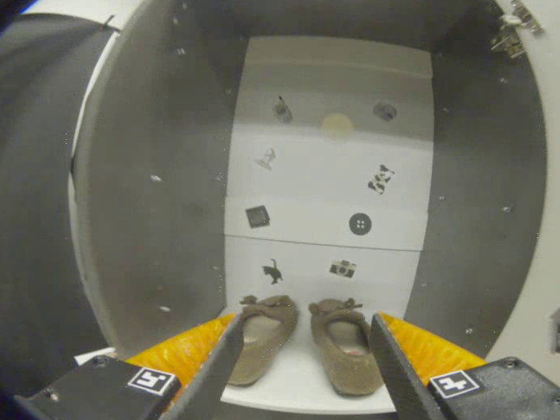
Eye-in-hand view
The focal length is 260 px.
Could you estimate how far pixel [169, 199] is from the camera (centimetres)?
Roughly 24.5 cm from the viewpoint.
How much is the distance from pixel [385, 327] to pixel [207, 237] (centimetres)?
Roughly 28.9 cm.
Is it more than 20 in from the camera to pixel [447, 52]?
No.
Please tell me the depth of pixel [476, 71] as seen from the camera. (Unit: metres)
Its depth is about 0.206 m.
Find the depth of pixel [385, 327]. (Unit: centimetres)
Estimated at 12.3 cm.
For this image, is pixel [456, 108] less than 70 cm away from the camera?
Yes.
